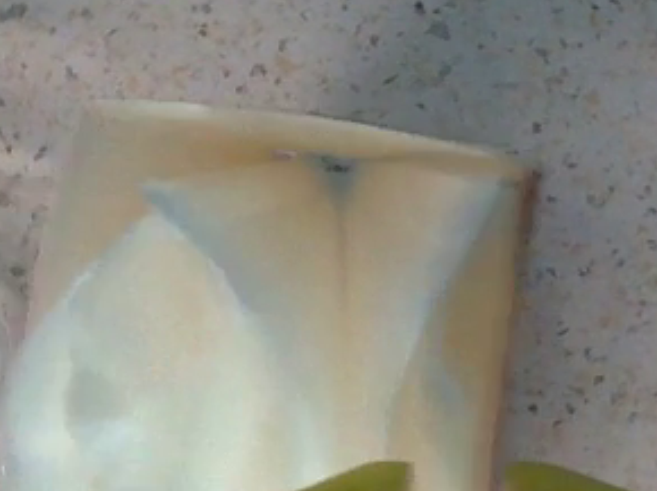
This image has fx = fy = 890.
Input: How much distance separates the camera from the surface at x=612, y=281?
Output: 20.1 cm.
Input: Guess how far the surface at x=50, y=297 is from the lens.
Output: 22.4 cm.
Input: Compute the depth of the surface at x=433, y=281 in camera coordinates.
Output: 21.0 cm.
